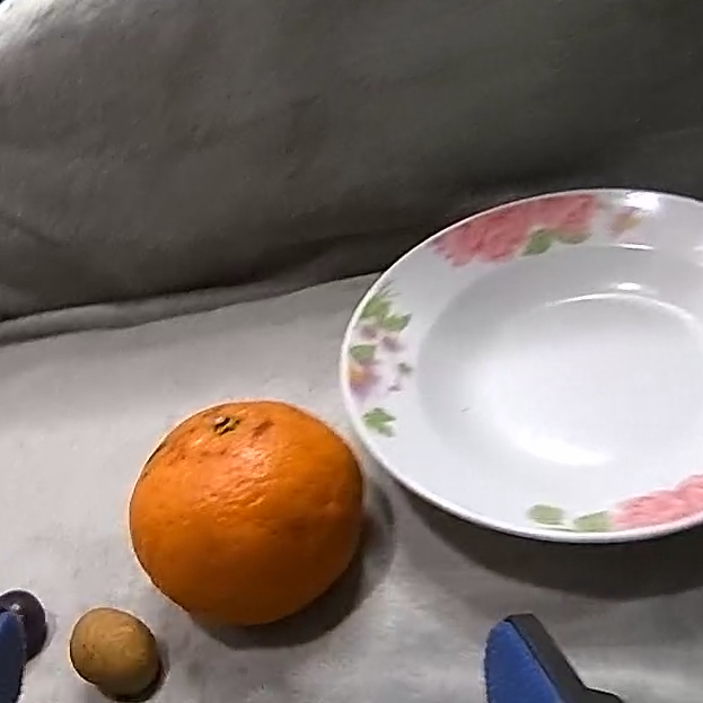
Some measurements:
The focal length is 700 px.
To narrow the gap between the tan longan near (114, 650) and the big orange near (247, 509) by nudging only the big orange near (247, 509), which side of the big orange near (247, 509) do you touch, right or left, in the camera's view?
right
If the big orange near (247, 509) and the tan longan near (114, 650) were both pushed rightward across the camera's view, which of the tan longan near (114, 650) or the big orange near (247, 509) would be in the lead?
the big orange
